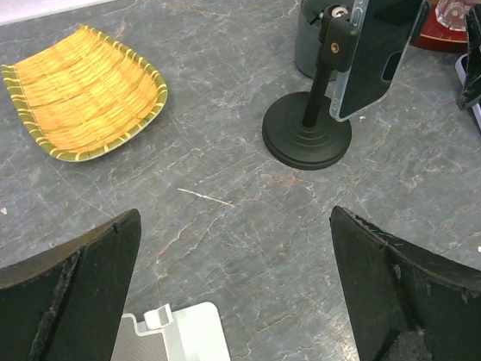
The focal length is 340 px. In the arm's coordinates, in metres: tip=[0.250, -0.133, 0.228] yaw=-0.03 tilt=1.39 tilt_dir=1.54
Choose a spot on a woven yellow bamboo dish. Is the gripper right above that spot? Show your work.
Woven yellow bamboo dish: pixel (85, 94)
Where the gripper would land: (238, 299)
Error right in the picture ≈ -0.204 m
Error up in the picture ≈ 0.258 m
Picture right, in the arm's axes = (cos(yaw), sin(yaw)) = (cos(-0.03), sin(-0.03)) = (1.000, -0.030)
Picture up, in the arm's axes = (-sin(yaw), cos(yaw)) = (0.030, 1.000)
Move = error right · picture right + error up · picture up = -0.204 · (1.000, -0.030) + 0.258 · (0.030, 1.000) = (-0.196, 0.264) m
New position = tip + move = (0.250, -0.133) + (-0.196, 0.264) = (0.054, 0.131) m
Distance to move = √((-0.196)² + 0.264²) = 0.329 m
Lined up (within 0.02 m)? 0.329 ≥ 0.02, so no
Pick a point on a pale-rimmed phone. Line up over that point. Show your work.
Pale-rimmed phone: pixel (390, 8)
Where the gripper would land: (238, 299)
Error right in the picture ≈ 0.113 m
Error up in the picture ≈ 0.170 m
Picture right, in the arm's axes = (cos(yaw), sin(yaw)) = (cos(-0.03), sin(-0.03)) = (1.000, -0.030)
Picture up, in the arm's axes = (-sin(yaw), cos(yaw)) = (0.030, 1.000)
Move = error right · picture right + error up · picture up = 0.113 · (1.000, -0.030) + 0.170 · (0.030, 1.000) = (0.118, 0.167) m
New position = tip + move = (0.250, -0.133) + (0.118, 0.167) = (0.368, 0.034) m
Distance to move = √(0.118² + 0.167²) = 0.204 m
Lined up already (within 0.02 m)? 0.204 ≥ 0.02, so no
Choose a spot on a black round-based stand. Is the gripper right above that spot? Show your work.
Black round-based stand: pixel (302, 147)
Where the gripper would land: (238, 299)
Error right in the picture ≈ 0.076 m
Error up in the picture ≈ 0.169 m
Picture right, in the arm's axes = (cos(yaw), sin(yaw)) = (cos(-0.03), sin(-0.03)) = (1.000, -0.030)
Picture up, in the arm's axes = (-sin(yaw), cos(yaw)) = (0.030, 1.000)
Move = error right · picture right + error up · picture up = 0.076 · (1.000, -0.030) + 0.169 · (0.030, 1.000) = (0.081, 0.167) m
New position = tip + move = (0.250, -0.133) + (0.081, 0.167) = (0.331, 0.034) m
Distance to move = √(0.081² + 0.167²) = 0.186 m
Lined up (within 0.02 m)? 0.186 ≥ 0.02, so no
